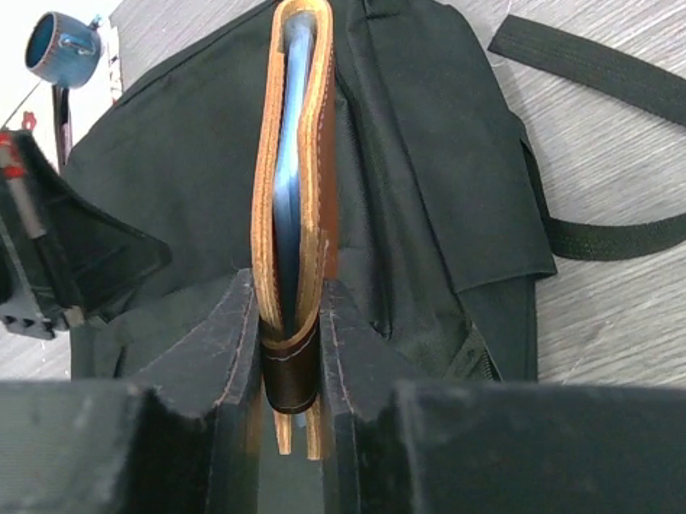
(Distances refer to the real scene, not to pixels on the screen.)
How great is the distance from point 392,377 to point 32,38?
75.1cm

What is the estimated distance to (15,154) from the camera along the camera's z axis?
9.20 inches

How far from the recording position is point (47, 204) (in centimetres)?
26.5

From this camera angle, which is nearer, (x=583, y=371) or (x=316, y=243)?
(x=316, y=243)

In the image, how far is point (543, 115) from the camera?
0.330 m

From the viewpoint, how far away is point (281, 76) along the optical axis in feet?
0.402

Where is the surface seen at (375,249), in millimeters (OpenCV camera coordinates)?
(16, -4, 292)

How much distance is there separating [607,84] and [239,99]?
21.8cm

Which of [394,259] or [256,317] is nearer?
[256,317]

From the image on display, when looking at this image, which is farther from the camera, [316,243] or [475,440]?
[316,243]

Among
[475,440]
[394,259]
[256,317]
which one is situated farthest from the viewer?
[394,259]

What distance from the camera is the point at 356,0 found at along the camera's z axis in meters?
0.314

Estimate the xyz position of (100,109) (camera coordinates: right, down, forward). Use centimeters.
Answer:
(-28.6, -17.4, 64.0)

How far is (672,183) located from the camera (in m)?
0.286

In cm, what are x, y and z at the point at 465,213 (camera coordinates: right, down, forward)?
(6.0, -2.2, 28.5)

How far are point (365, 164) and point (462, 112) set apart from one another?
58 millimetres

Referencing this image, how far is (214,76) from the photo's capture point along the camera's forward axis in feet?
1.228

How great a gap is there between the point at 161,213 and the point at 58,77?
0.390 m

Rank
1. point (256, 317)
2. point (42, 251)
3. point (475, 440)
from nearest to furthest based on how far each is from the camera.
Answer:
point (475, 440) < point (256, 317) < point (42, 251)

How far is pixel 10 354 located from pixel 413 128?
0.613m

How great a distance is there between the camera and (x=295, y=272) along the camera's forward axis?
4.62 inches

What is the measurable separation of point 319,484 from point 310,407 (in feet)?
0.718

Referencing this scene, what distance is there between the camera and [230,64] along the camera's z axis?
36.7 centimetres
